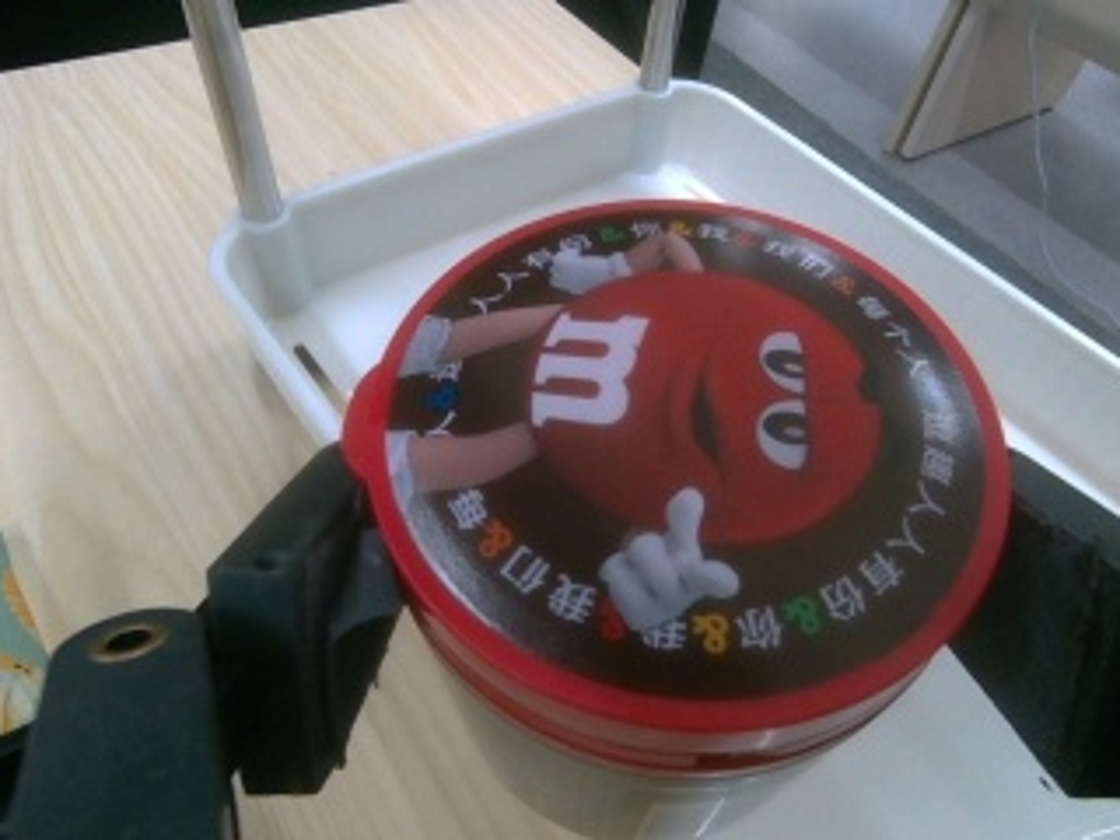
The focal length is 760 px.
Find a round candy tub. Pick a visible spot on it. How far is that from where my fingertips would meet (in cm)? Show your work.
Where the fingertips would meet: at (646, 464), depth: about 11.2 cm
Round candy tub: at (684, 460), depth: about 7.6 cm
Ahead = object depth - fingertip depth = 7.6 - 11.2 = -3.6 cm
Right of the fingertips: about 0.1 cm
Down from the fingertips: about -0.2 cm
Distance = sqrt(ahead^2 + right^2 + down^2) = sqrt((-3.6)^2 + 0.1^2 + (-0.2)^2) = 3.6 cm
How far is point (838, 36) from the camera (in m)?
1.876
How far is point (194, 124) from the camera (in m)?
0.379
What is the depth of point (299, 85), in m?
0.410
